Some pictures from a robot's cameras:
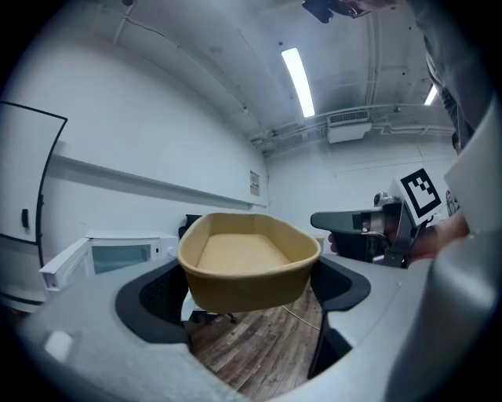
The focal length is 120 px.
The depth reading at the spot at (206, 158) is 5.3 ft.
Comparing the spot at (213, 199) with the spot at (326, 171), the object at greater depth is the spot at (326, 171).
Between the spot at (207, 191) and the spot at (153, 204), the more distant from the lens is the spot at (207, 191).
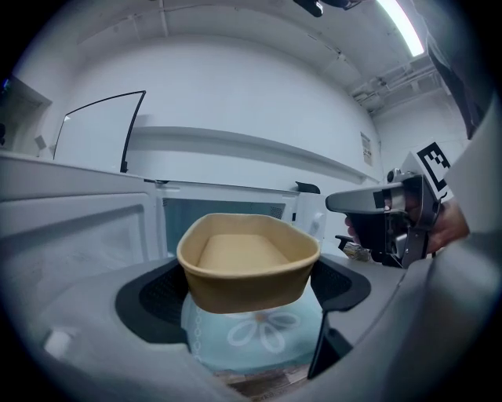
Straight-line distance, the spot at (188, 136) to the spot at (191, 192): 3.2 ft.
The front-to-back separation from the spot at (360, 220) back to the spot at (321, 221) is 0.6 ft.
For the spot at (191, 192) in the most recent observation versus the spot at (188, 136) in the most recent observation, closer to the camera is the spot at (191, 192) in the most recent observation.
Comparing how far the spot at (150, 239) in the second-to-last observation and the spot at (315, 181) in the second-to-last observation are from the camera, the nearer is the spot at (150, 239) in the second-to-last observation.
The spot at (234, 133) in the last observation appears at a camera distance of 2.9 ft.
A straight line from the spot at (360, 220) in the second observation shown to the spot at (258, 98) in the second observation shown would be 4.1 ft long.
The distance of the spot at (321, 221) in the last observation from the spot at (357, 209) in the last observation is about 0.7 ft.
